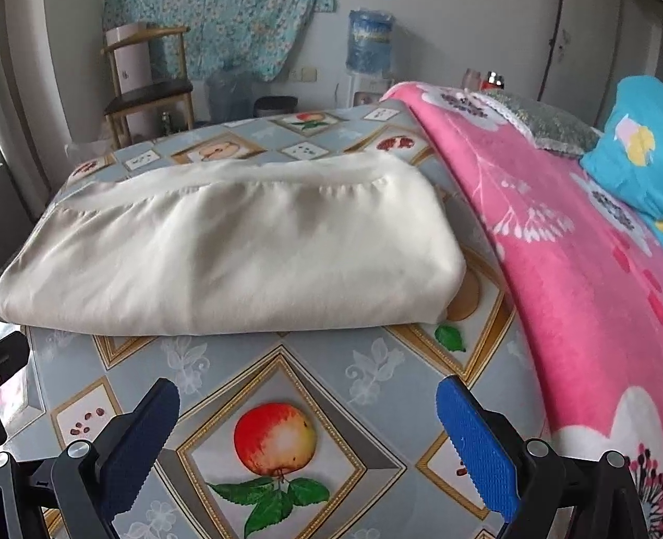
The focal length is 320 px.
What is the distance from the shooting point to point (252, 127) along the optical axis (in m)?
0.534

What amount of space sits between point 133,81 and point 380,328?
6.129 ft

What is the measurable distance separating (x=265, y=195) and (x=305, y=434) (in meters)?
0.216

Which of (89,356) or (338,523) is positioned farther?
(89,356)

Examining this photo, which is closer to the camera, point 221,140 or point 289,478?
point 289,478

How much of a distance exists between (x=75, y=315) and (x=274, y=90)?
1858mm

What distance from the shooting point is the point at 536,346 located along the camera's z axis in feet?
0.847

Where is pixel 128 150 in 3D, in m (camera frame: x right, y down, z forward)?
(-0.379, -0.236, 0.489)

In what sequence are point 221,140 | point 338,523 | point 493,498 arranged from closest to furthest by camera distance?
point 493,498 → point 338,523 → point 221,140

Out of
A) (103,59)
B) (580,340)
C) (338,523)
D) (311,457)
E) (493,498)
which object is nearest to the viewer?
(493,498)

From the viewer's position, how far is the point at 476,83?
91.4 cm

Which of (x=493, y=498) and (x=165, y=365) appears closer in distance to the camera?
(x=493, y=498)

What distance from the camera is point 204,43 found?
4.438 feet

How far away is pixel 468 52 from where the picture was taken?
1.723m

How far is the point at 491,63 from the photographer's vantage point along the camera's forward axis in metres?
1.786

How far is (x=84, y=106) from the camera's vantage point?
1.144m

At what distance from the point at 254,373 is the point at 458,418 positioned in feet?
0.553

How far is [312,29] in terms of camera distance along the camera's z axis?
1.484 meters

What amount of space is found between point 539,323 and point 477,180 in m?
0.237

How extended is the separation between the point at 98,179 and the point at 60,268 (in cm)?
25.1

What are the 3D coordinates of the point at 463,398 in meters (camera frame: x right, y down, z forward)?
(0.043, 0.040, 0.090)

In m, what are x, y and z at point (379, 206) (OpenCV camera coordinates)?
(0.048, -0.063, 0.311)

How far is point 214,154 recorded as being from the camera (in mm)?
455
